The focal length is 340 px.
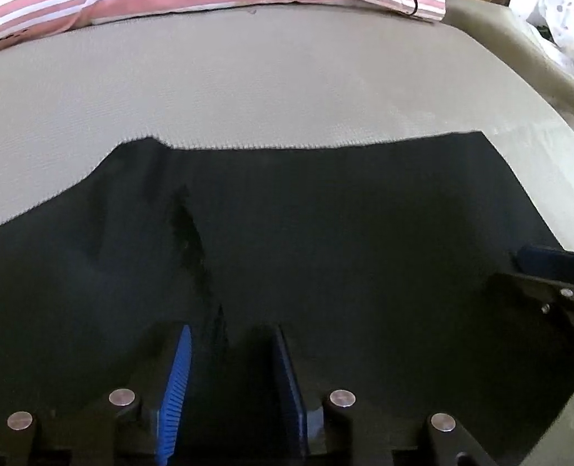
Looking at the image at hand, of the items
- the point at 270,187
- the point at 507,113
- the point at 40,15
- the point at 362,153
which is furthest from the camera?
the point at 507,113

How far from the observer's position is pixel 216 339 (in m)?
0.12

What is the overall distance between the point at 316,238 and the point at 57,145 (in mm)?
173

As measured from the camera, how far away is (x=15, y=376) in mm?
95

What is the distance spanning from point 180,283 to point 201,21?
12.28 inches

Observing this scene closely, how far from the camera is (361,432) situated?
67 millimetres

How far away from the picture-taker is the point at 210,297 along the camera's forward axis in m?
0.13

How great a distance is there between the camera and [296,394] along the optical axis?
3.19 inches

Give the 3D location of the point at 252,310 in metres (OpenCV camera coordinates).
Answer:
(-0.013, 0.031, 0.135)

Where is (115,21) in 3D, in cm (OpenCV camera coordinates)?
(-18.0, -24.3, 29.5)

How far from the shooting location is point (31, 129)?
185 millimetres

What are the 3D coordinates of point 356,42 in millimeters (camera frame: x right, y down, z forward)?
(86, -213, 341)

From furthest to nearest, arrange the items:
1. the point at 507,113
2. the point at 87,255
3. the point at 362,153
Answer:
the point at 507,113 → the point at 362,153 → the point at 87,255

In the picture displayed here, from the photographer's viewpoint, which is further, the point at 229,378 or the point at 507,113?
the point at 507,113

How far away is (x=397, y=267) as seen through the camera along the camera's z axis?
6.40 inches

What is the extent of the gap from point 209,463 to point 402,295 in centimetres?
11.1

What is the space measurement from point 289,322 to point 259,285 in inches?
0.77

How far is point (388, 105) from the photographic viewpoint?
0.885 ft

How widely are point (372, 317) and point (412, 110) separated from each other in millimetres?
207

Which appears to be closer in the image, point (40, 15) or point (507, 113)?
point (40, 15)

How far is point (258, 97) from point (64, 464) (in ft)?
0.80

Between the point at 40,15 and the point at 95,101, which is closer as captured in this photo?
the point at 95,101

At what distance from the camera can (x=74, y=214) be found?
13.7 cm
